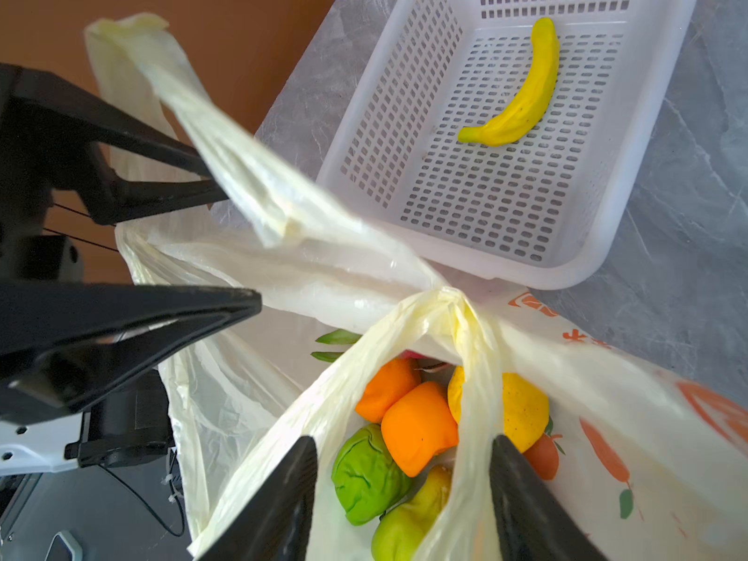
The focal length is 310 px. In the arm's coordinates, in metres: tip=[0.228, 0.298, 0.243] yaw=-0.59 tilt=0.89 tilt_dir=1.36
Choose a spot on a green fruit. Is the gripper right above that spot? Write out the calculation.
Green fruit: pixel (405, 527)
Where the gripper would land: (502, 409)
Gap right in the picture ~ -0.074 m
Gap up in the picture ~ -0.077 m
Picture right, in the arm's axes = (cos(yaw), sin(yaw)) = (cos(-0.59), sin(-0.59)) = (0.831, -0.556)
Picture up, in the arm's axes = (-sin(yaw), cos(yaw)) = (0.556, 0.831)
Move = gap right * picture right + gap up * picture up = -0.074 * (0.831, -0.556) + (-0.077) * (0.556, 0.831) = (-0.104, -0.023) m
New position = tip + move = (0.228, 0.298) + (-0.104, -0.023) = (0.124, 0.275) m
Distance to move = sqrt((-0.104)**2 + (-0.023)**2) = 0.107 m
Lined up (within 0.02 m)? 0.107 >= 0.02, so no
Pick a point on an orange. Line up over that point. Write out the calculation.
Orange: pixel (420, 433)
Where the gripper would land: (502, 409)
Gap right in the picture ~ -0.058 m
Gap up in the picture ~ -0.015 m
Picture right, in the arm's axes = (cos(yaw), sin(yaw)) = (cos(-0.59), sin(-0.59)) = (0.831, -0.556)
Picture up, in the arm's axes = (-sin(yaw), cos(yaw)) = (0.556, 0.831)
Move = gap right * picture right + gap up * picture up = -0.058 * (0.831, -0.556) + (-0.015) * (0.556, 0.831) = (-0.057, 0.020) m
New position = tip + move = (0.228, 0.298) + (-0.057, 0.020) = (0.171, 0.318) m
Distance to move = sqrt((-0.057)**2 + 0.020**2) = 0.060 m
Lined up already (within 0.02 m)? 0.060 >= 0.02, so no
